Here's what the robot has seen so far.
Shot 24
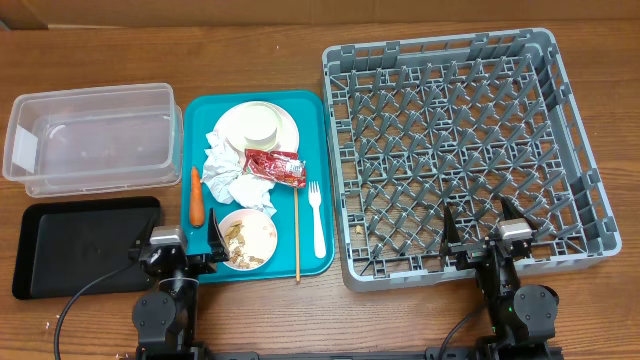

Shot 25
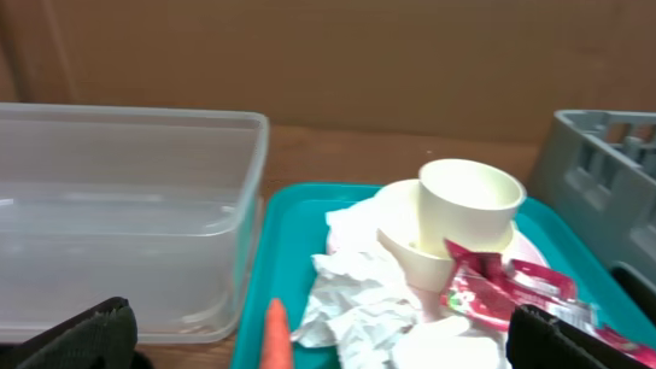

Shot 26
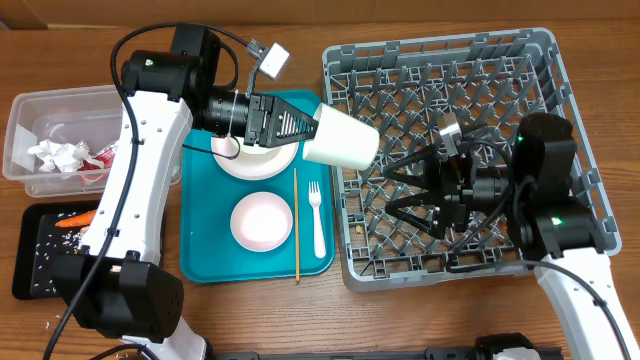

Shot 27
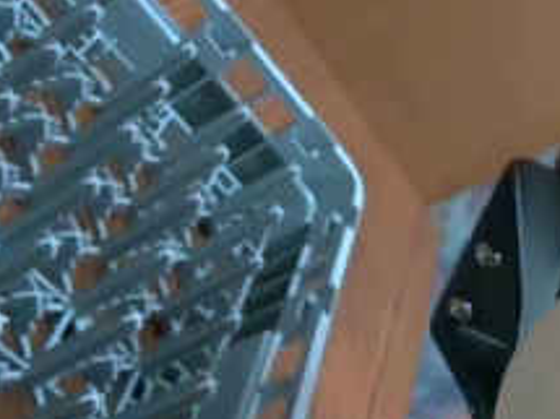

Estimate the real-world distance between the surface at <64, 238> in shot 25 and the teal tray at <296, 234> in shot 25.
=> 20.0 cm
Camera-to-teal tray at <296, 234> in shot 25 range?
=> 38.2 cm
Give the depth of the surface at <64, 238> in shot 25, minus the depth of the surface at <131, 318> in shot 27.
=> -20.6 cm
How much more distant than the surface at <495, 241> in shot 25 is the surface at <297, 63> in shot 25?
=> 29.0 cm
